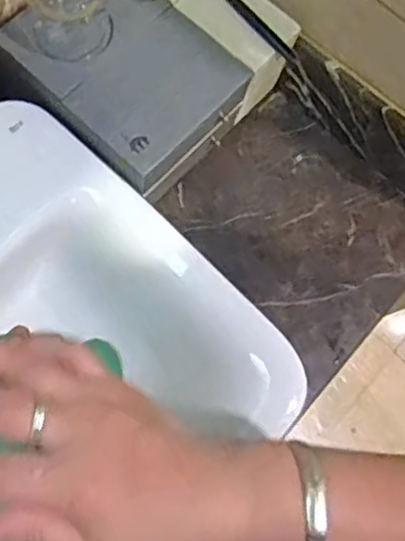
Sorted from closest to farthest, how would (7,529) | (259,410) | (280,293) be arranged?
(7,529), (259,410), (280,293)

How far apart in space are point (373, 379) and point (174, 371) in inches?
32.27

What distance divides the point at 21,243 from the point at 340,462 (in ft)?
1.326

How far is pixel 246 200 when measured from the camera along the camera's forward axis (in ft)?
2.616

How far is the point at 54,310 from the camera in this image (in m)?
0.672

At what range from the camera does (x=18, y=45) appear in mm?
656

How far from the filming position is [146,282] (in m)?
0.679

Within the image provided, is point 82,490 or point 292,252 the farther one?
point 292,252

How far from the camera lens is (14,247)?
0.660 metres

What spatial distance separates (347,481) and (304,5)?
1.696ft

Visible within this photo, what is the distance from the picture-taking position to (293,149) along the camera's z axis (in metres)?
0.820

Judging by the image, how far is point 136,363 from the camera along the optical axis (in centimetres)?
68.1

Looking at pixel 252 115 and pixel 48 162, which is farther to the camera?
pixel 252 115

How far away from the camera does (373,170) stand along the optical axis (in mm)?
809

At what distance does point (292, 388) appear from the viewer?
2.183 ft

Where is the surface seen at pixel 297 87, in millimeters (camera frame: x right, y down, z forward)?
(117, -223, 803)

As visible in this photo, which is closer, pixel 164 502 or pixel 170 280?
pixel 164 502

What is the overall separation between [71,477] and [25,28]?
0.514 meters

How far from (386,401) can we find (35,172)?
96.5cm

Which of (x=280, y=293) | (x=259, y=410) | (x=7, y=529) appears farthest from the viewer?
(x=280, y=293)

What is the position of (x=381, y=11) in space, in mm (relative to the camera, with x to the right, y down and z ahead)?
(172, -249, 632)

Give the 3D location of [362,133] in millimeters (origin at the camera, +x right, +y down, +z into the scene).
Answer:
(187, -162, 786)

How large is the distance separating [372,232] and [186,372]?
0.291 meters
